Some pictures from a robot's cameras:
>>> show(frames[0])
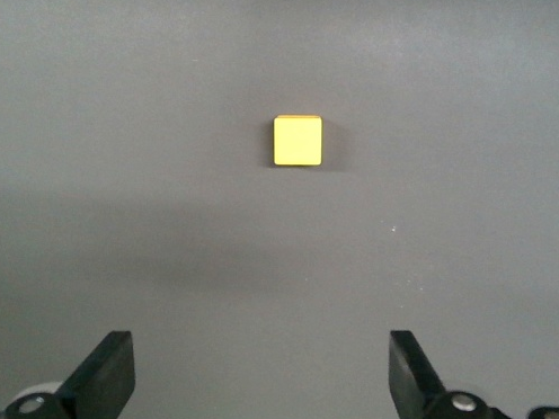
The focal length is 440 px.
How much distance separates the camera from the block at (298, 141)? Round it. 18 in
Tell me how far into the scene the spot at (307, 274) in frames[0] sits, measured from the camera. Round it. 22 in
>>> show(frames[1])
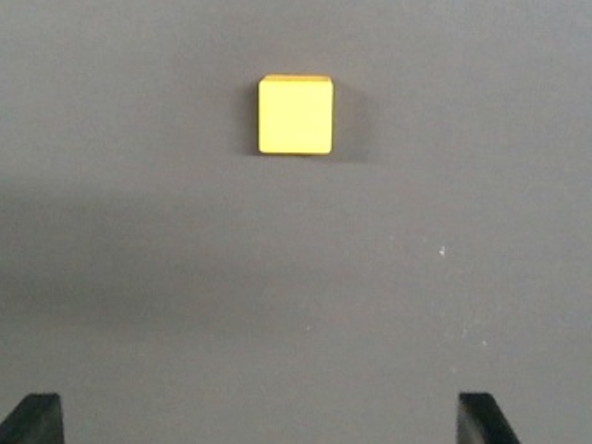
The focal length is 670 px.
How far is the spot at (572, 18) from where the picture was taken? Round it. 19 in
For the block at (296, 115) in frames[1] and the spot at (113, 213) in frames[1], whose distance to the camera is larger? the spot at (113, 213) in frames[1]
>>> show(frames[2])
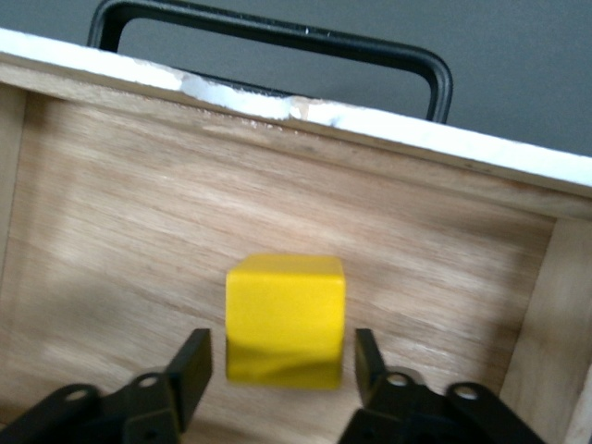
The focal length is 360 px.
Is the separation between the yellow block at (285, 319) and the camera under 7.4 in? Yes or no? yes
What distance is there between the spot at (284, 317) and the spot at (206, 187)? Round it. 4 in
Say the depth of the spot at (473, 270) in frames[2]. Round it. 7 in
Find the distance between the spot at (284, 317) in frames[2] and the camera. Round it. 6 in
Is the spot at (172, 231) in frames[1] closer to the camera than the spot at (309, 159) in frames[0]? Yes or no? no
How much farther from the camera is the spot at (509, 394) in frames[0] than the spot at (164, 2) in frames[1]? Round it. 4 in
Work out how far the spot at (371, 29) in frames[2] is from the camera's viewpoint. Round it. 11 in
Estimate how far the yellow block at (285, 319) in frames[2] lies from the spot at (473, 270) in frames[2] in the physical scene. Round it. 4 in
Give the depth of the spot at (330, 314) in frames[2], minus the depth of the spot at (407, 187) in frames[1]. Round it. -15 in
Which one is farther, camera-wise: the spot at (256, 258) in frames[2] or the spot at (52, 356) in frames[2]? the spot at (52, 356) in frames[2]
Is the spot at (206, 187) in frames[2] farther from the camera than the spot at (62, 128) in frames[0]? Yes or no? no
